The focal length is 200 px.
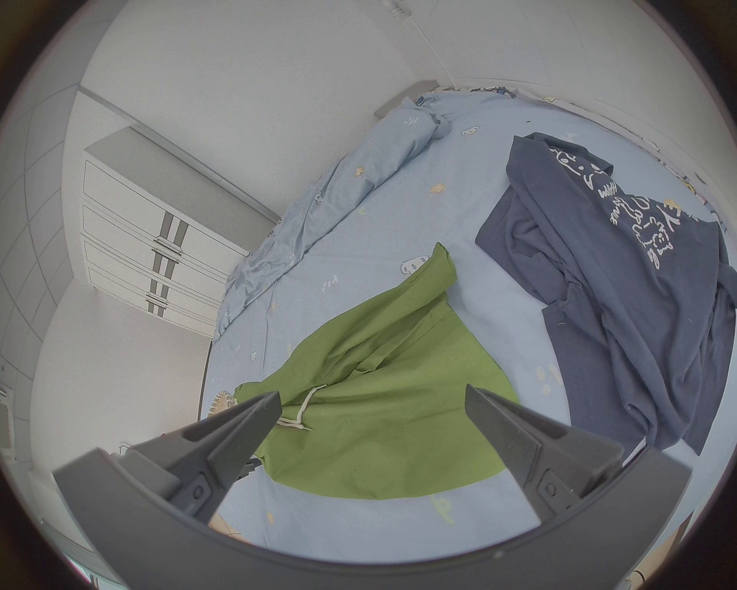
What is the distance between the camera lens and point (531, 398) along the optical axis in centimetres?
15.9

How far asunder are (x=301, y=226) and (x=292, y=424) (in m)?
0.597

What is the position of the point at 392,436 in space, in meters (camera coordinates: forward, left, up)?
(0.223, -0.033, -0.182)

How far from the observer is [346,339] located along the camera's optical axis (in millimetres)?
282

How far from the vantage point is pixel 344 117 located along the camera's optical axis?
3.508 ft

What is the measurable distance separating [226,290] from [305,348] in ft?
3.827

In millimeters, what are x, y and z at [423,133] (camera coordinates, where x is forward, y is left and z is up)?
(439, -154, 441)

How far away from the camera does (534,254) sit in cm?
19.9

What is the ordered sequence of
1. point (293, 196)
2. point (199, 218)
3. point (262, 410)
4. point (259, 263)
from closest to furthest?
point (262, 410) → point (259, 263) → point (199, 218) → point (293, 196)

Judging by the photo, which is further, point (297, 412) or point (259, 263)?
point (259, 263)

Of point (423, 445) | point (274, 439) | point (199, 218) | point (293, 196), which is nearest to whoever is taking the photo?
point (423, 445)

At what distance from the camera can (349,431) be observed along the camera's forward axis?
0.859ft

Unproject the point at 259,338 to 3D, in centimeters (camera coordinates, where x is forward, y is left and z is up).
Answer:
(62.7, 37.3, -14.8)

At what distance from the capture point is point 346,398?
278mm

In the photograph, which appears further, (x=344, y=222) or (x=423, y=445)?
(x=344, y=222)

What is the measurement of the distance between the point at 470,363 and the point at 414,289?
0.110 m

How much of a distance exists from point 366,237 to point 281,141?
131.2cm

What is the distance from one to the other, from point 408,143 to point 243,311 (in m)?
0.973

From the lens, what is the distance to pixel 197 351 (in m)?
2.000

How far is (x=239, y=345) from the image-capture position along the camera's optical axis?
74.7 centimetres

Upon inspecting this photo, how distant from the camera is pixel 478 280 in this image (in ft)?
0.841

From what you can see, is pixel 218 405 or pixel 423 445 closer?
pixel 423 445

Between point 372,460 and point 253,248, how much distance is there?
146.5 centimetres
